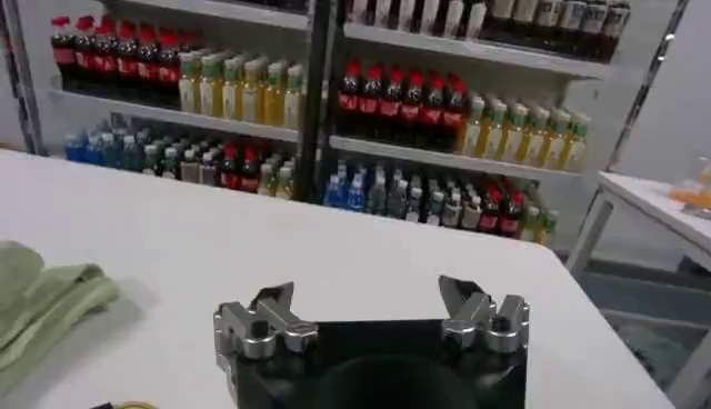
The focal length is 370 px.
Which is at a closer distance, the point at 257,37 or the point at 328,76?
the point at 328,76

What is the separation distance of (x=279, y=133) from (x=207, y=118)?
0.823 ft

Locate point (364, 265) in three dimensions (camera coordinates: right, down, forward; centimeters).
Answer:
(0.6, 6.7, 46.5)

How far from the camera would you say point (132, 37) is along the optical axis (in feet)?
4.015

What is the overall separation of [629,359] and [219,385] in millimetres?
404

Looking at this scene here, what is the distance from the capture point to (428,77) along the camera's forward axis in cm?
127.5

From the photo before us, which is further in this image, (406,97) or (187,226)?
(406,97)

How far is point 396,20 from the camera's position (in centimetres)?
117.4

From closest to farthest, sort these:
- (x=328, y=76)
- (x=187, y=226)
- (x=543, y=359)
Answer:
(x=543, y=359), (x=187, y=226), (x=328, y=76)

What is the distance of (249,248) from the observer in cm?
45.7

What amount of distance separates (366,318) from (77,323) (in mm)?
257

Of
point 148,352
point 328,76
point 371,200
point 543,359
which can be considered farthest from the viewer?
point 371,200

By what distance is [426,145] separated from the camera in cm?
128.5

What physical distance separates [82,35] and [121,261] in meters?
1.225

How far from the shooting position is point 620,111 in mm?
1143

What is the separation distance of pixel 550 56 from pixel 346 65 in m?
0.645

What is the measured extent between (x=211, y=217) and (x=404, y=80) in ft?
3.055

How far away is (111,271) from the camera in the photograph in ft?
1.240

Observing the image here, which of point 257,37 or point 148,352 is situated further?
point 257,37

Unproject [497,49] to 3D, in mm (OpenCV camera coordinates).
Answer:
(423, -500, 1129)

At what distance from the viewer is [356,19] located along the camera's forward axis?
116.3 centimetres

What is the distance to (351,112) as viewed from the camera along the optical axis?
49.32 inches

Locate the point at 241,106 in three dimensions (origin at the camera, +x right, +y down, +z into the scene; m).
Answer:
(-0.407, -0.362, 1.260)
